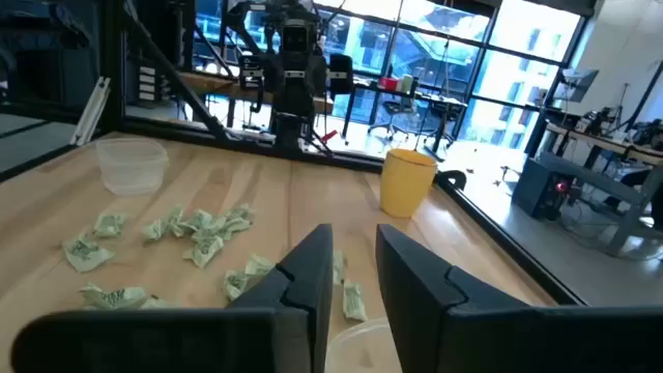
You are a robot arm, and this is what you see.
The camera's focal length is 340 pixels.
Weighing the surface at (x=641, y=48) against the surface at (x=312, y=287) for camera distance, the nearer is the surface at (x=312, y=287).
